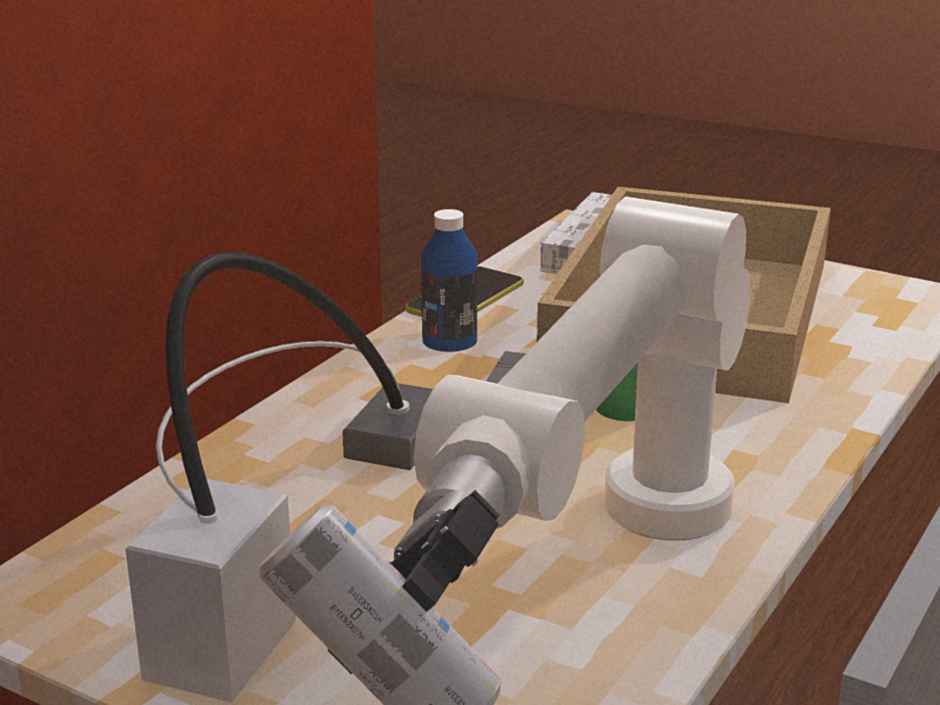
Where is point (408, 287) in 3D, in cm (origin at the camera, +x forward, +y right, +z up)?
(372.6, -16.0, 17.0)

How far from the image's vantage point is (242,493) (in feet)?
3.411

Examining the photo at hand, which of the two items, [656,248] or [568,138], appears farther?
[568,138]

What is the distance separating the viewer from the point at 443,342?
1520 millimetres

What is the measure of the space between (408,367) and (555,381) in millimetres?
523

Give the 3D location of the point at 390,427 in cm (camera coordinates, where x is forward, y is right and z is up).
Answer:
(130.6, -7.3, -6.9)

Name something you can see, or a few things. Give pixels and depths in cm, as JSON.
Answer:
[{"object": "bottle", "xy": [449, 286], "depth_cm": 149.2}]

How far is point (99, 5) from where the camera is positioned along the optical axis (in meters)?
1.544

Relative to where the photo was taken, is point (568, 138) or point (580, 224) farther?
point (568, 138)

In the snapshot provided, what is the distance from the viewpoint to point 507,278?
5.535 feet

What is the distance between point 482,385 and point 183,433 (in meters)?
0.217

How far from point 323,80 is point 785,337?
81.4 centimetres

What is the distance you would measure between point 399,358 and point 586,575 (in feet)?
1.424

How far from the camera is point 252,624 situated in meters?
1.016

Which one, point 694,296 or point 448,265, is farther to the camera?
point 448,265

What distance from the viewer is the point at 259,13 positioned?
177.7 cm

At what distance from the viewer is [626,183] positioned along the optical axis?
176.31 inches

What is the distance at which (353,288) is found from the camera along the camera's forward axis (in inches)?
82.67
